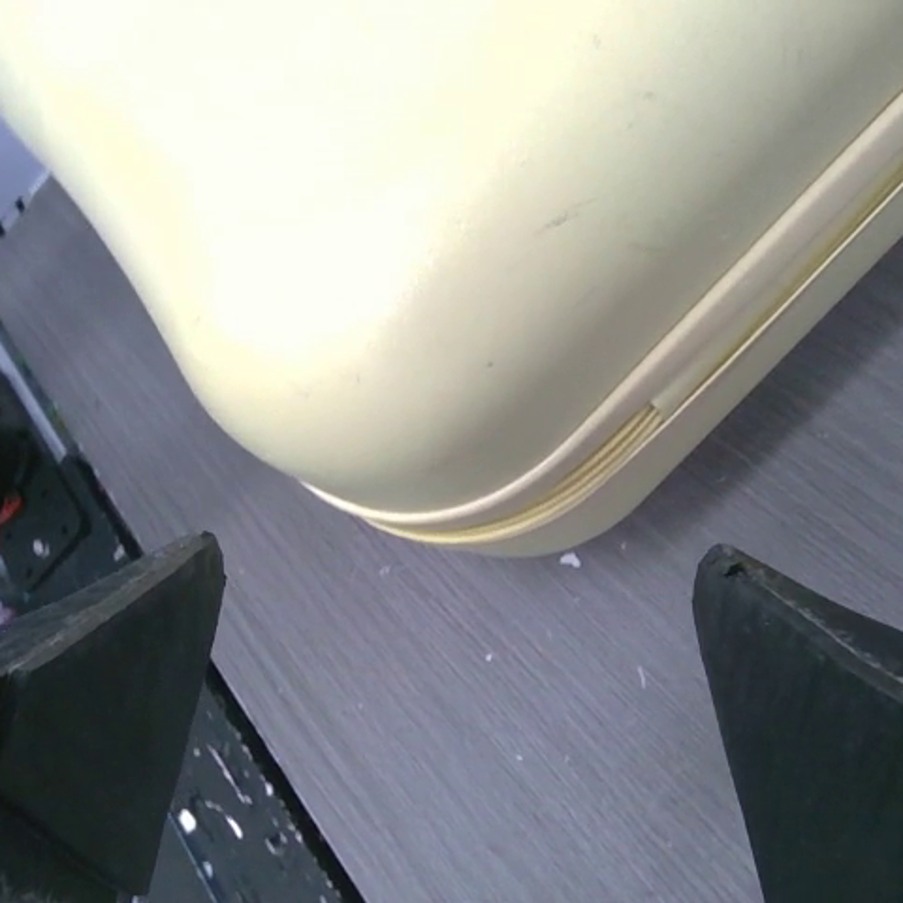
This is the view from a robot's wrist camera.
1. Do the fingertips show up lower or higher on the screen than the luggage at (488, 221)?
The fingertips are lower in the image.
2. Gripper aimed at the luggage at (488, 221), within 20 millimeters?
Yes
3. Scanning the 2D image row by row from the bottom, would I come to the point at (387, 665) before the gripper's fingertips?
Yes.
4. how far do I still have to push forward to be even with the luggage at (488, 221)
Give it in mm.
Something like 99 millimeters.
